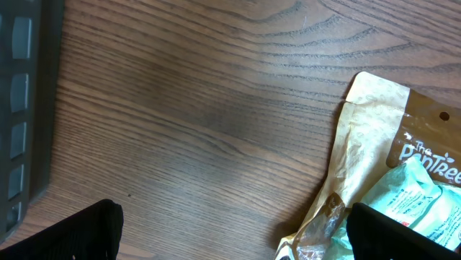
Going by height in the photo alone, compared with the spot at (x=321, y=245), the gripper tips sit higher.
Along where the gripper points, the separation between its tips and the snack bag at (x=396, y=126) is 10.1 centimetres.
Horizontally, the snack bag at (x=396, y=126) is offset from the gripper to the right.
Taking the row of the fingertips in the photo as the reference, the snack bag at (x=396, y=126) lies above it.
